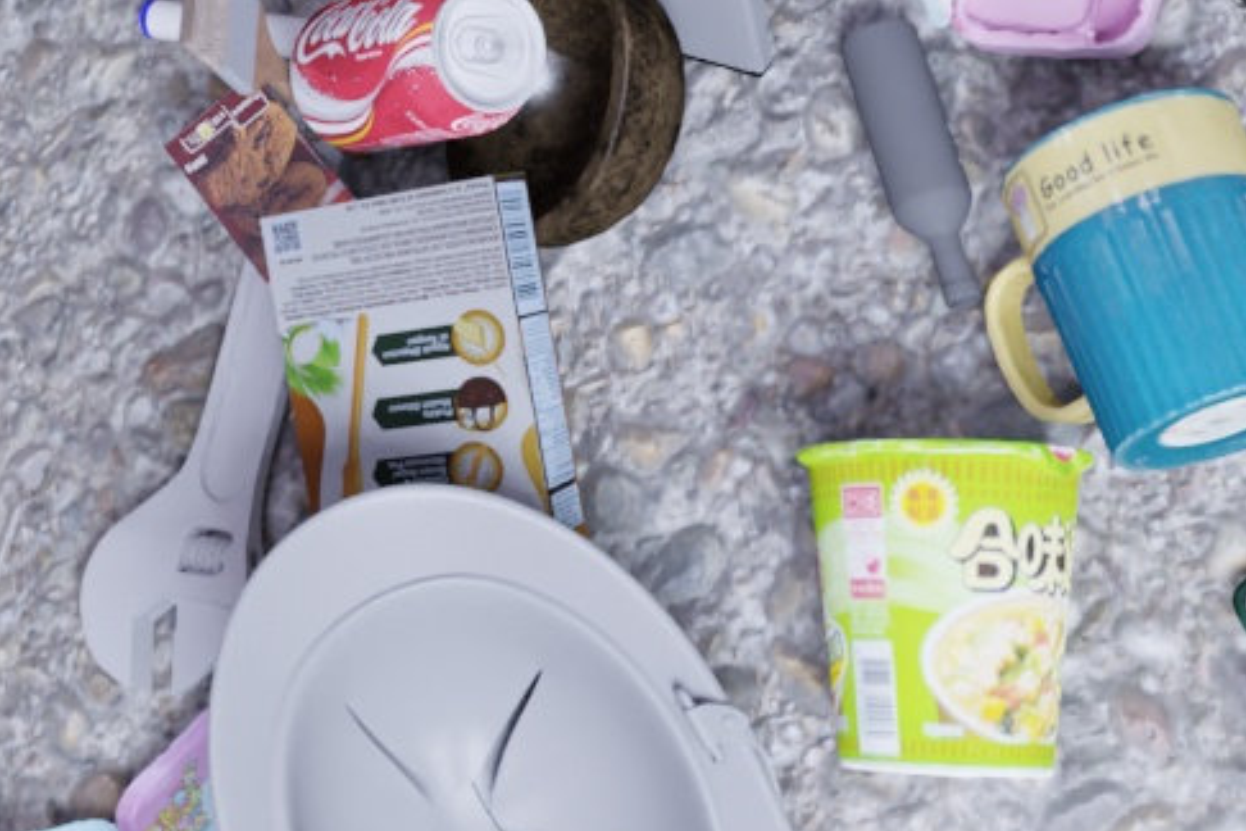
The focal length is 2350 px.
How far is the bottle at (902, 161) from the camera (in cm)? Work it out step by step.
Endpoints: (869, 15), (966, 309)
Physical span ~ 11.5 cm
Span in pixels = sqrt((966 - 869)**2 + (309 - 15)**2) = 310 px
Distance = focal length * physical span / span in pixels = 2350 * 11.5 / 310 = 87.2 cm
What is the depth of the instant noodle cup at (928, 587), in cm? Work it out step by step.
Endpoints: (945, 440), (947, 776)
Physical span ~ 11.4 cm
Span in pixels = sqrt((947 - 945)**2 + (776 - 440)**2) = 336 px
Distance = focal length * physical span / span in pixels = 2350 * 11.4 / 336 = 79.7 cm
